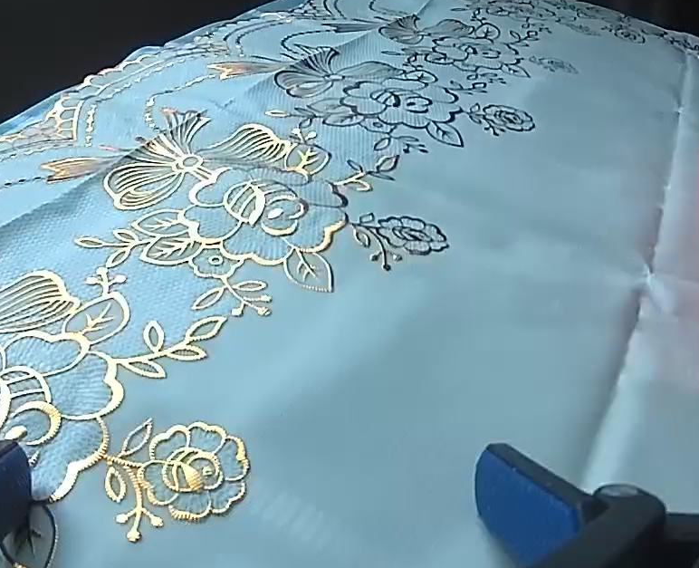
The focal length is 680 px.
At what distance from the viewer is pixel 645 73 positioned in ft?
1.339

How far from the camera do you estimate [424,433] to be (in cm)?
16.8

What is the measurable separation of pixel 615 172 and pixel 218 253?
18.6 cm

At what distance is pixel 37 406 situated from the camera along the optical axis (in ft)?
0.515

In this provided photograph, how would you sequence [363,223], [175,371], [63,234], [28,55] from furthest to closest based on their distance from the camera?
[28,55]
[363,223]
[63,234]
[175,371]

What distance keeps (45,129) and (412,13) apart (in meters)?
0.283

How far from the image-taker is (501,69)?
378mm

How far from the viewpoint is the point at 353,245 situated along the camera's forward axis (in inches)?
8.94

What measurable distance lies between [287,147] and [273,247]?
0.234ft

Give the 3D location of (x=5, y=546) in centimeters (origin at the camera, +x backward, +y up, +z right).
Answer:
(-12.5, -5.8, -7.3)

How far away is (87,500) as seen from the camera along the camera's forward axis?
0.138 meters

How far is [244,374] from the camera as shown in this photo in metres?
0.176

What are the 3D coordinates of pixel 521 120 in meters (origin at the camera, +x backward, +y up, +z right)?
(-0.323, 0.081, 0.087)

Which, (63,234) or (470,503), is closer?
(470,503)

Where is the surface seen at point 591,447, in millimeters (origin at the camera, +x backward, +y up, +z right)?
(-169, -43, 66)

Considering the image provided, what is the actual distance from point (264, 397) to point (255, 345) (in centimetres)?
1.9

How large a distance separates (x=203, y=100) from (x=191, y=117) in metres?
0.019

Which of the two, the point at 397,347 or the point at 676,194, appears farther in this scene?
the point at 676,194

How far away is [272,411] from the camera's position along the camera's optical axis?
16.7cm

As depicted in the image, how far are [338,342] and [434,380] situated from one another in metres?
0.029

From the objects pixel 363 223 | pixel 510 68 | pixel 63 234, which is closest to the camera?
pixel 63 234

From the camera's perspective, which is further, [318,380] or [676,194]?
[676,194]

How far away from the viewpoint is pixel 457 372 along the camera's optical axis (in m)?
0.186
